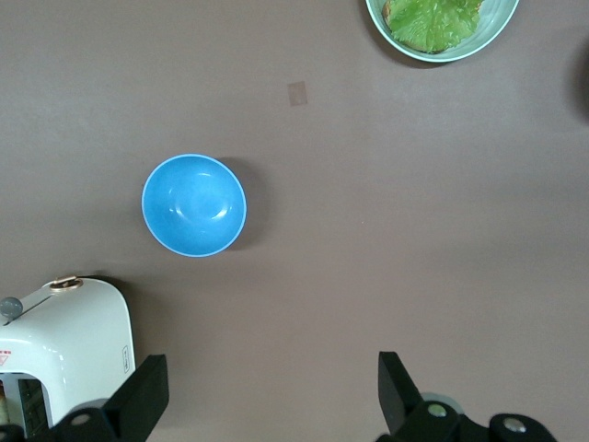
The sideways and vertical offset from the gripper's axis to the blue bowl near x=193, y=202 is 136 mm left and 64 mm up.
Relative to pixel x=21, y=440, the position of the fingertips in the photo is higher.
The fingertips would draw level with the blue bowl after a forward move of 345 mm.
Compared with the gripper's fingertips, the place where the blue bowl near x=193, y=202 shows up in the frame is higher.
